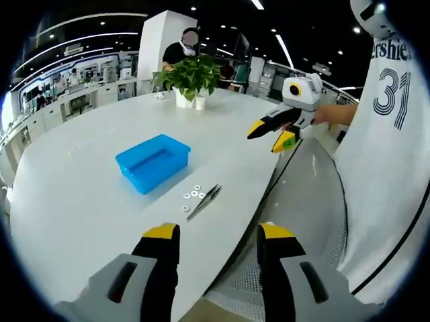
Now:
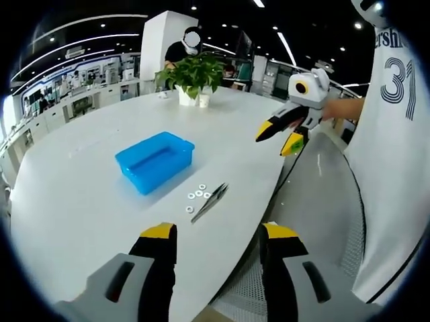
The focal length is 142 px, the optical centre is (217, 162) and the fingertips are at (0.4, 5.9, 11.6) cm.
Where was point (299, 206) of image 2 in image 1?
[288, 206]
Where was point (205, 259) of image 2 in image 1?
[199, 254]
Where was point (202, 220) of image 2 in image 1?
[197, 218]
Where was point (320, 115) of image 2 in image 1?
[313, 117]
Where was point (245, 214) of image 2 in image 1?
[237, 213]
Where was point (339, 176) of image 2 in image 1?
[327, 179]
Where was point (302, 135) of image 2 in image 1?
[294, 133]
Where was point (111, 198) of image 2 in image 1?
[112, 198]
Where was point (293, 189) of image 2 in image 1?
[284, 190]
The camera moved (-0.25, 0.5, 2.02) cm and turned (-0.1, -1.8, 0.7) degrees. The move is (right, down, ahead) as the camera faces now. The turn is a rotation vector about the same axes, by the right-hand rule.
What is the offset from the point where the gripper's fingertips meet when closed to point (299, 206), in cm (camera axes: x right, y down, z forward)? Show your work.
Same point in image 1: (288, 206)
Lens distortion: too large to triangulate
Depth by eye ≈ 24.3 cm
Right of the camera ≈ 16.5 cm
Down from the camera ≈ 8.9 cm
Offset = (right, down, depth) - fingertips = (16.5, 8.9, 24.3) - (0.4, 5.9, 11.6) = (16.1, 3.0, 12.7) cm
Between the fingers? no
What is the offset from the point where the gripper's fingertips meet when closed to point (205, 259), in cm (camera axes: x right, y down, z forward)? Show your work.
Same point in image 1: (199, 254)
Lens distortion: too large to triangulate
Depth by eye ≈ 18.0 cm
Right of the camera ≈ -1.9 cm
Down from the camera ≈ 14.9 cm
Offset = (right, down, depth) - fingertips = (-1.9, 14.9, 18.0) - (0.4, 5.9, 11.6) = (-2.3, 9.0, 6.4) cm
Between the fingers? no
